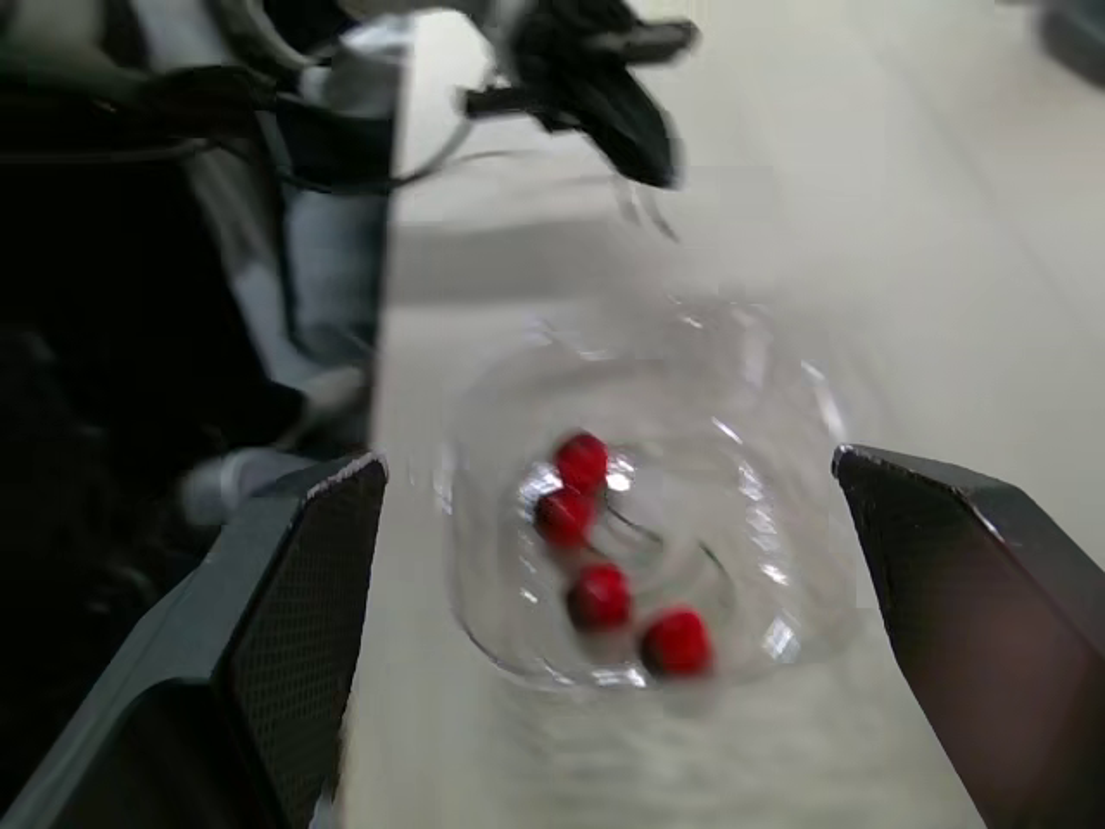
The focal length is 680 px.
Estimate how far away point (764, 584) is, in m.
0.31
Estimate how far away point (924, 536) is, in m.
0.08
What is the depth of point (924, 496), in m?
0.08
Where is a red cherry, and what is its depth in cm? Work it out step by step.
Pixel: (599, 603)
Edges: (592, 565), (604, 629)
Apparent size = √((604 − 592)² + (629 − 565)²) = 65 px
True size ≈ 2.9 cm
Distance = focal length × true size ÷ apparent size = 680 × 2.9 ÷ 65 = 30.3 cm
